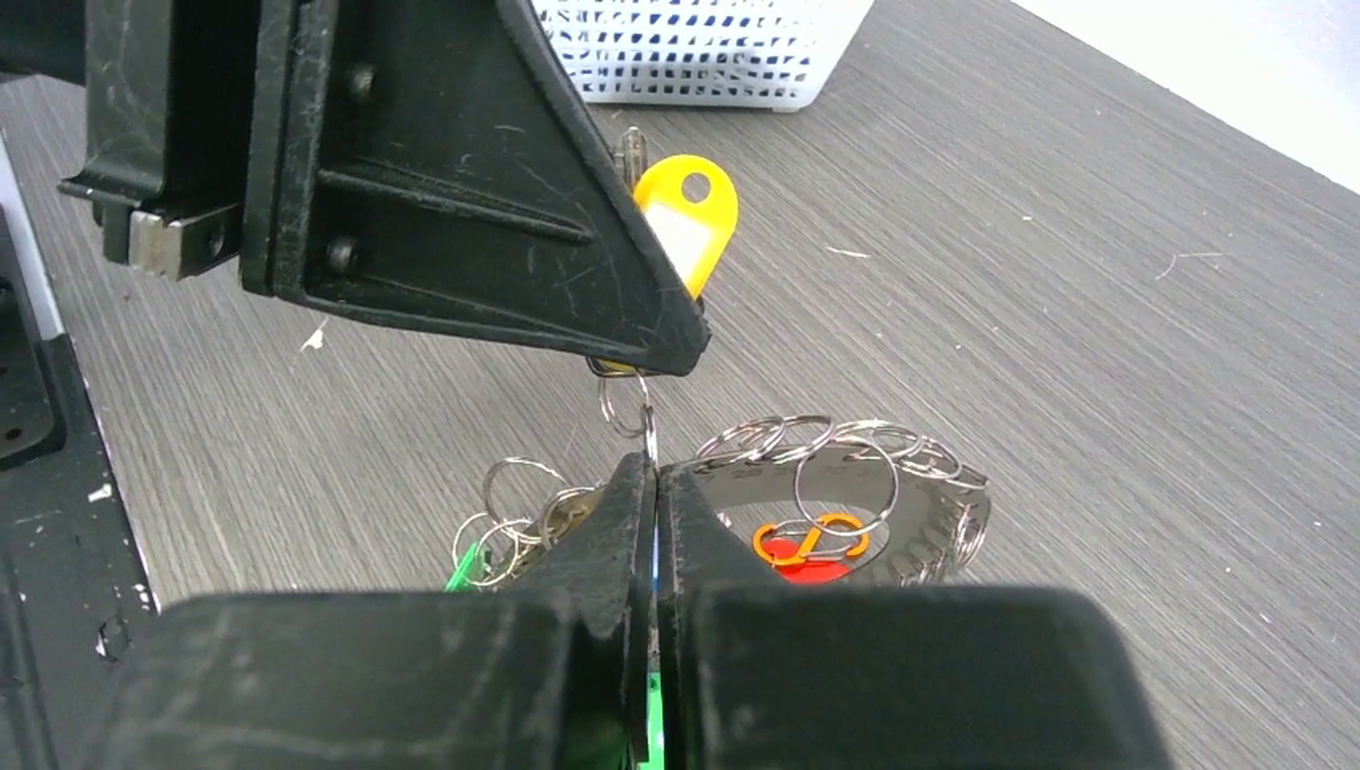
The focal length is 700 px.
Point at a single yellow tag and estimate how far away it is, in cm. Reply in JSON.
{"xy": [693, 217], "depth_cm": 14.2}
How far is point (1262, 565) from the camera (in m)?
0.30
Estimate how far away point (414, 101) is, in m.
0.12
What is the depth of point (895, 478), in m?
0.17
